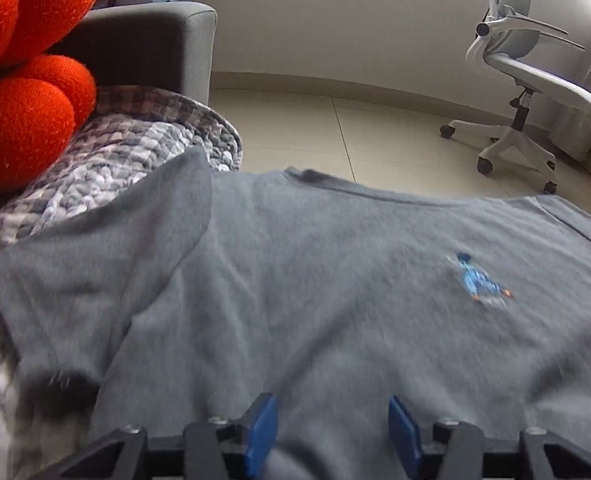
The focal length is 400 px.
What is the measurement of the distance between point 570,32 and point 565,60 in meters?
0.166

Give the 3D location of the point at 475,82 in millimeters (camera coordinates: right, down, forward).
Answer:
(903, -863, 1852)

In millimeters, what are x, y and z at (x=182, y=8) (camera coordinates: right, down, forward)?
(-149, -303, 443)

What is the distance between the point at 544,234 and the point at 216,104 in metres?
1.591

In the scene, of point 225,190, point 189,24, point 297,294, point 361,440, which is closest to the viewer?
point 361,440

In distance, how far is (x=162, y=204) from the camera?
0.797ft

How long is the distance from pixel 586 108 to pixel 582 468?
1.569 meters

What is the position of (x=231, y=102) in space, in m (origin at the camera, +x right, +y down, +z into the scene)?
(-0.290, -0.618, 1.710)

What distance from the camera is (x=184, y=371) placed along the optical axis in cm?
14.9

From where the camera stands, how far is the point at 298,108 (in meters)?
1.694

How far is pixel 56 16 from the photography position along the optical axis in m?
0.273

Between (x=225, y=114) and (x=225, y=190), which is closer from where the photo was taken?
(x=225, y=190)

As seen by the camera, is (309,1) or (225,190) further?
(309,1)

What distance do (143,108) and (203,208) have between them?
11.67 inches

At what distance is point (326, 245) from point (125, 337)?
0.440ft

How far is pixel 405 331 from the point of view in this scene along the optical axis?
0.625 feet

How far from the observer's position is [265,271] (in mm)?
218

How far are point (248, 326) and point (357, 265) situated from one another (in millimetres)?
77

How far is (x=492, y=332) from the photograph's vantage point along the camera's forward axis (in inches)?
7.69

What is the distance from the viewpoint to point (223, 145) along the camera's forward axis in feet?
1.654

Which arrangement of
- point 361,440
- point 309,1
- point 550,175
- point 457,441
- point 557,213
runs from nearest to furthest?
point 457,441 < point 361,440 < point 557,213 < point 550,175 < point 309,1

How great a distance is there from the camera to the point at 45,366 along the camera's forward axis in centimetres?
13.0

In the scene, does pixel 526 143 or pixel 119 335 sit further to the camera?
pixel 526 143
